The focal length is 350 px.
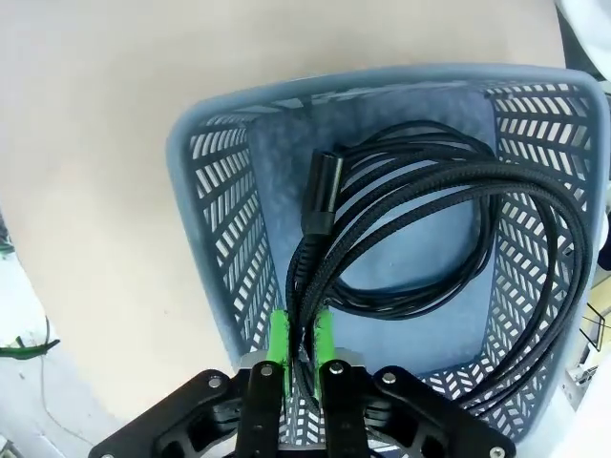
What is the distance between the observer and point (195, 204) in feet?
0.49

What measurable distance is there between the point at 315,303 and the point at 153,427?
0.08m

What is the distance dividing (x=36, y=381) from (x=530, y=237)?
8.493ft

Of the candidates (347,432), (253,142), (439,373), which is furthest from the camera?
(439,373)

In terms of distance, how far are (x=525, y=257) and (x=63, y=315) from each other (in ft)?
1.55

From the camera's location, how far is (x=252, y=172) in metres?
0.25

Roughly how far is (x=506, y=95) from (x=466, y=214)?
107 millimetres

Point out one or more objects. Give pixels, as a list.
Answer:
- basket cable (430,186)

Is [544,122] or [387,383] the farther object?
[544,122]

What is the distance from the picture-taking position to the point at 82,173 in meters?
0.27

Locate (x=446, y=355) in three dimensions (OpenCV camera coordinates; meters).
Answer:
(0.151, 0.127, 0.334)

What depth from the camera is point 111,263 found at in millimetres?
303

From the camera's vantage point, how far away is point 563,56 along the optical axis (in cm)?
21.6

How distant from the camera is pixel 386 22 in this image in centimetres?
22.0

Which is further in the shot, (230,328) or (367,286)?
(367,286)

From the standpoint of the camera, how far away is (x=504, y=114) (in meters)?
0.22

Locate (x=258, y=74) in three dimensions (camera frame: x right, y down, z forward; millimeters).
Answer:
(-35, -122, 239)

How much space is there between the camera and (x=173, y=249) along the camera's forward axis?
11.64 inches
